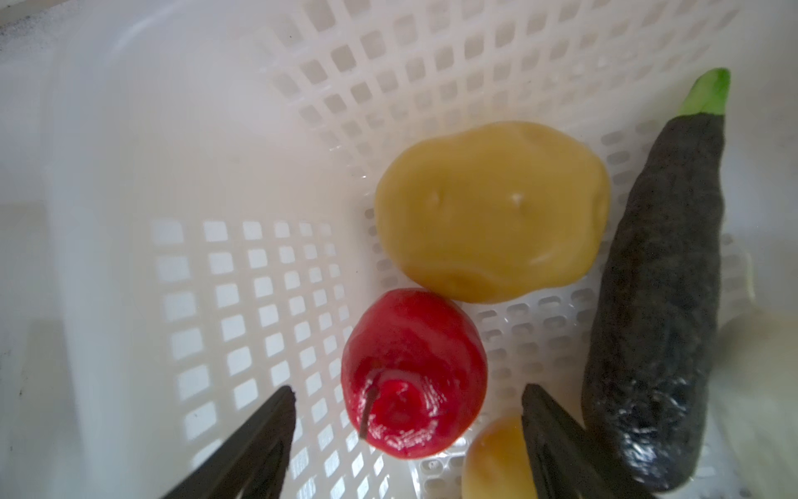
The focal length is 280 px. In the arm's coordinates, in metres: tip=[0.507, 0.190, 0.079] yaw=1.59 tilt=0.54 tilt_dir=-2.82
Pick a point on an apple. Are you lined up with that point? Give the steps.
Apple: pixel (410, 345)
Where the gripper would land: (407, 397)
Error right in the picture ≈ 0.000 m
Error up in the picture ≈ 0.015 m
Picture right, in the arm's axes = (cos(yaw), sin(yaw)) = (cos(1.59), sin(1.59)) = (-0.019, 1.000)
Picture up, in the arm's axes = (-sin(yaw), cos(yaw)) = (-1.000, -0.019)
Move = error right × picture right + error up × picture up = 0.000 × (-0.019, 1.000) + 0.015 × (-1.000, -0.019) = (-0.015, 0.000) m
New position = tip + move = (0.507, 0.190) + (-0.015, 0.000) = (0.492, 0.190) m
Distance to move = √((-0.015)² + 0.000²) = 0.015 m
Lined up (within 0.02 m)? 0.015 < 0.02, so yes
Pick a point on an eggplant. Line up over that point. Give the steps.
Eggplant: pixel (656, 302)
Where the gripper would land: (407, 397)
Error right in the picture ≈ 0.089 m
Error up in the picture ≈ 0.029 m
Picture right, in the arm's axes = (cos(yaw), sin(yaw)) = (cos(1.59), sin(1.59)) = (-0.019, 1.000)
Picture up, in the arm's axes = (-sin(yaw), cos(yaw)) = (-1.000, -0.019)
Move = error right × picture right + error up × picture up = 0.089 × (-0.019, 1.000) + 0.029 × (-1.000, -0.019) = (-0.031, 0.088) m
New position = tip + move = (0.507, 0.190) + (-0.031, 0.088) = (0.476, 0.278) m
Distance to move = √((-0.031)² + 0.088²) = 0.093 m
Lined up before the move (within 0.02 m)? 0.093 ≥ 0.02, so no
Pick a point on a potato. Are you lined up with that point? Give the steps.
Potato: pixel (491, 211)
Where the gripper would land: (407, 397)
Error right in the picture ≈ 0.029 m
Error up in the picture ≈ 0.060 m
Picture right, in the arm's axes = (cos(yaw), sin(yaw)) = (cos(1.59), sin(1.59)) = (-0.019, 1.000)
Picture up, in the arm's axes = (-sin(yaw), cos(yaw)) = (-1.000, -0.019)
Move = error right × picture right + error up × picture up = 0.029 × (-0.019, 1.000) + 0.060 × (-1.000, -0.019) = (-0.061, 0.028) m
New position = tip + move = (0.507, 0.190) + (-0.061, 0.028) = (0.446, 0.218) m
Distance to move = √((-0.061)² + 0.028²) = 0.067 m
Lined up (within 0.02 m)? 0.067 ≥ 0.02, so no
